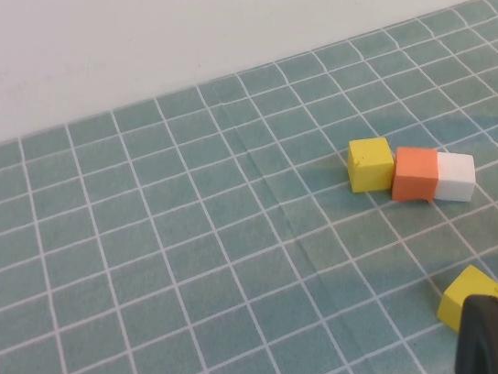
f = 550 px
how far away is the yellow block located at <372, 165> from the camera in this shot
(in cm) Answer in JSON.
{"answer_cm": 49.5}
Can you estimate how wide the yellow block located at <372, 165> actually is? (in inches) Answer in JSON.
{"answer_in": 1.6}
